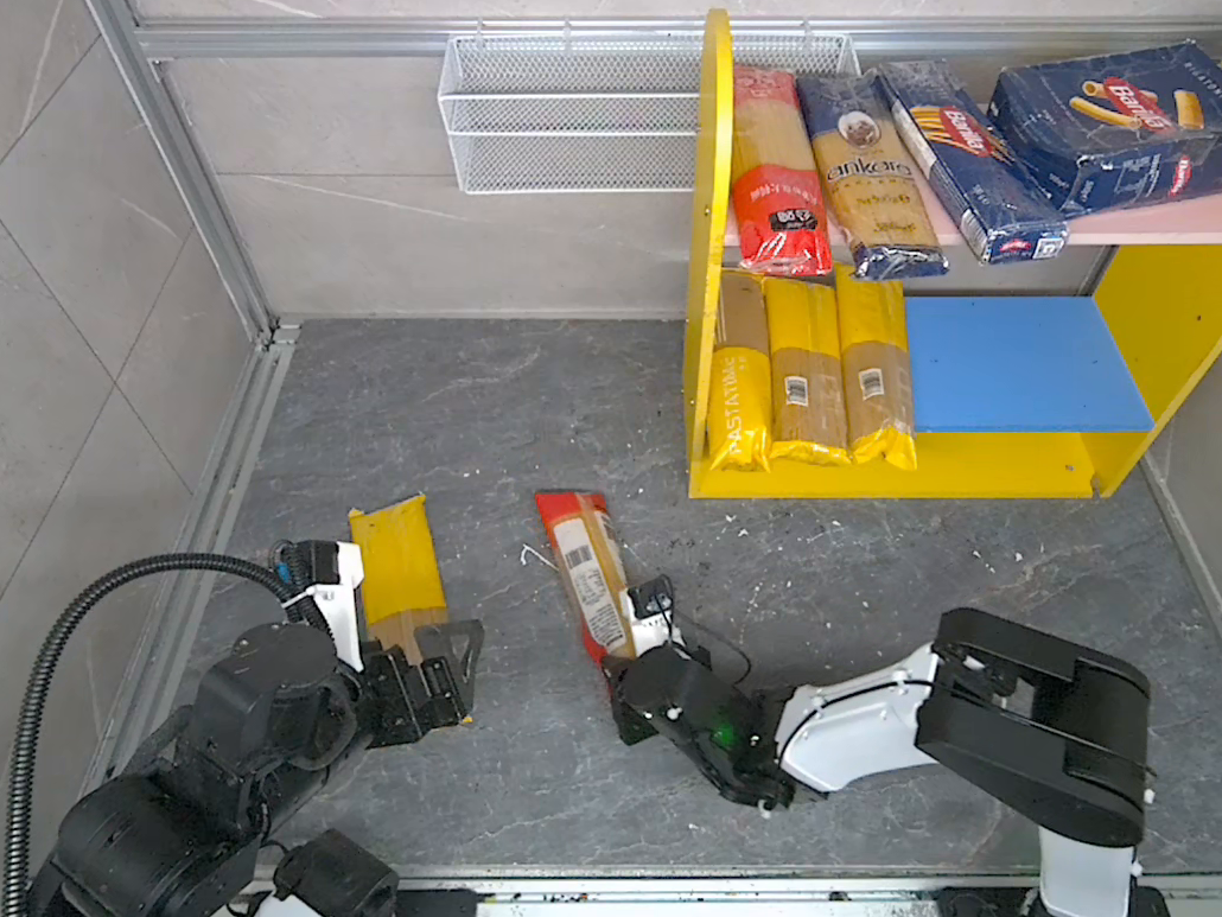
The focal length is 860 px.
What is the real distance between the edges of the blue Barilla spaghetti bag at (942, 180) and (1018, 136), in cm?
9.2
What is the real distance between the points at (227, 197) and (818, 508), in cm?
84.0
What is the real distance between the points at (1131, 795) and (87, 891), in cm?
54.0
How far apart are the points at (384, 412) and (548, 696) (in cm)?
44.1
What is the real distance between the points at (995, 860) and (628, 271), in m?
0.803
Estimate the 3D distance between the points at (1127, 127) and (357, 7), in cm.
75.6
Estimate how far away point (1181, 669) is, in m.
0.913
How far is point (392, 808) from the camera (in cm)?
82.2
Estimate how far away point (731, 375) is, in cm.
92.6
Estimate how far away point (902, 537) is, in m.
1.012
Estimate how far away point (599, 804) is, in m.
0.822
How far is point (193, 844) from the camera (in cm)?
43.2
